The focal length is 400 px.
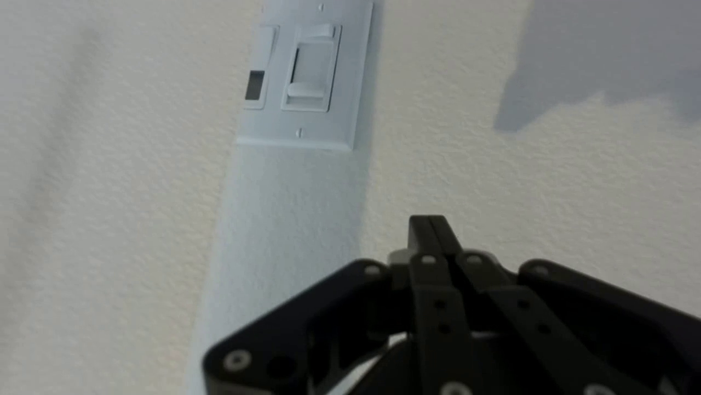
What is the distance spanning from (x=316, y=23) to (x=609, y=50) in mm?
187

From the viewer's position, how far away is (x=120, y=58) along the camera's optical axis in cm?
30.3

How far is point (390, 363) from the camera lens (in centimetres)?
8.7

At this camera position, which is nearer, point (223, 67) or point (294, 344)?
point (294, 344)

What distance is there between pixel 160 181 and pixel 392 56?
177 millimetres

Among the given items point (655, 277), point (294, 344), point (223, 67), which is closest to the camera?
point (294, 344)

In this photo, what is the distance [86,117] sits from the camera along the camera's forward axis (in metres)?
0.290

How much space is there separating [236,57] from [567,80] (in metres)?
0.219

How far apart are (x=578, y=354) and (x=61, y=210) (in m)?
0.312

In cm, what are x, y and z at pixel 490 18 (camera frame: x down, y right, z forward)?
(-11.7, 8.9, 26.2)

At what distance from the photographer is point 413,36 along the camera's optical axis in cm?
26.9

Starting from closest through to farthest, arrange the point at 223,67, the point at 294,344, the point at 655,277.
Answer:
the point at 294,344
the point at 655,277
the point at 223,67

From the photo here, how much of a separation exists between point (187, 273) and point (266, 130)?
4.04 inches

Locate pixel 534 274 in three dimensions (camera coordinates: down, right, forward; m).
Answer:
(0.022, 0.053, 0.119)

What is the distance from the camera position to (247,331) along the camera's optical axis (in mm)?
94

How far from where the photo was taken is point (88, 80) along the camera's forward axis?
0.299 m

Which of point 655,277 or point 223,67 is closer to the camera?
point 655,277

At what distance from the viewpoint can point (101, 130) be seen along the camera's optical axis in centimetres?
28.6

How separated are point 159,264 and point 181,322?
0.040 metres

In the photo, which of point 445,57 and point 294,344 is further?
point 445,57

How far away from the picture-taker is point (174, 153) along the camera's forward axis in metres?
0.279

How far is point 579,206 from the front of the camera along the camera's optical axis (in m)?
0.222

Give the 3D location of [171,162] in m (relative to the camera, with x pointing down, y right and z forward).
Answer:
(-0.025, -0.126, 0.277)
